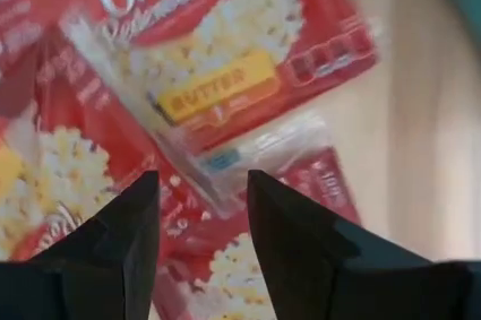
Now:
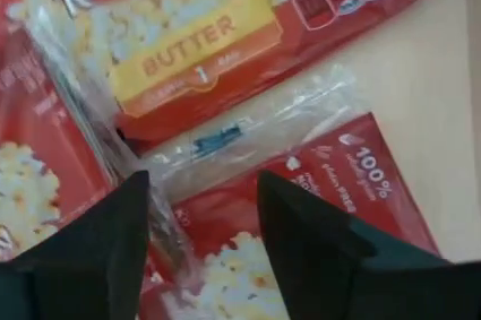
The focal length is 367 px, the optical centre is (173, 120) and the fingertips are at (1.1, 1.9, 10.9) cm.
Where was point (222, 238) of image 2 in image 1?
[227, 238]
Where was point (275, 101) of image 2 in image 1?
[268, 135]
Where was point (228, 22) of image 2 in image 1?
[240, 74]
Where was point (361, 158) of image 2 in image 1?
[326, 179]
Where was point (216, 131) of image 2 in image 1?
[223, 155]
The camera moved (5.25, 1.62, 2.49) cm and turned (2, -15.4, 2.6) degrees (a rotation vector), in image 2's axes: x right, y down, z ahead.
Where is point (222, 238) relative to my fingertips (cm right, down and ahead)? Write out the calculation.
Same point in image 1: (227, 238)
Lens distortion: small
Without the rotation = (227, 238) rotated by (-2, 15.4, -2.6) degrees = (342, 258)
Parallax in x = 342 − 222 = 120 px
Pixels from centre = 342 − 173 = 169 px
Depth = (focal length × move right − pixels from centre × move ahead) ÷ parallax = (367 × 5.25 − 169 × 2.49) ÷ 120 = (1926.75 − 420.81) ÷ 120 = 1505.94 ÷ 120 = 12.5 cm
Right of the camera = (x − centre x) × depth ÷ focal length = (222 − 173) × 12.5 ÷ 367 = 1.7 cm
Down from the camera = (y − centre y) × depth ÷ focal length = (238 − 120) × 12.5 ÷ 367 = 4.0 cm
Offset = (right, down, depth) − fingertips = (1.7, 4.0, 12.5) − (1.1, 1.9, 10.9) = (0.6, 2.1, 1.6) cm
Between the fingers? no
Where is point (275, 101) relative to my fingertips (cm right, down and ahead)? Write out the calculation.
Same point in image 1: (268, 135)
Lens distortion: small
Without the rotation = (268, 135) rotated by (-2, 15.4, -2.6) degrees = (385, 143)
Parallax in x = 385 − 275 = 110 px
Pixels from centre = 385 − 173 = 212 px
Depth = (focal length × move right − pixels from centre × move ahead) ÷ parallax = (367 × 5.25 − 212 × 2.49) ÷ 110 = (1926.75 − 527.88) ÷ 110 = 1398.87 ÷ 110 = 12.7 cm
Right of the camera = (x − centre x) × depth ÷ focal length = (275 − 173) × 12.7 ÷ 367 = 3.5 cm
Down from the camera = (y − centre y) × depth ÷ focal length = (101 − 120) × 12.7 ÷ 367 = -0.7 cm
Offset = (right, down, depth) − fingertips = (3.5, -0.7, 12.7) − (1.1, 1.9, 10.9) = (2.4, -2.6, 1.8) cm
Between the fingers? no
